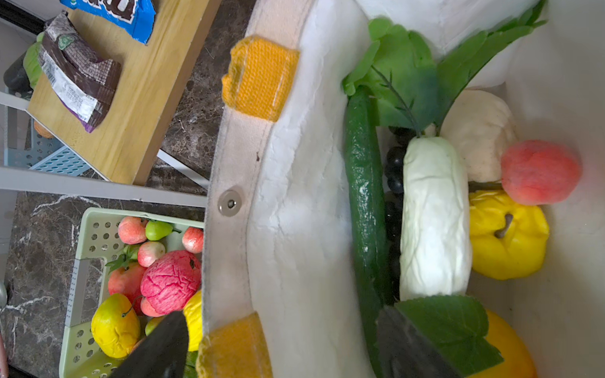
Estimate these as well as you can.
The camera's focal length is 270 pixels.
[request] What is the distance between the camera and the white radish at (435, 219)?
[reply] Roughly 17.5 cm.
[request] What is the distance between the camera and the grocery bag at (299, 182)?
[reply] Roughly 18.6 cm.
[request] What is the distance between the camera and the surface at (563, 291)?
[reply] Roughly 19.3 cm.
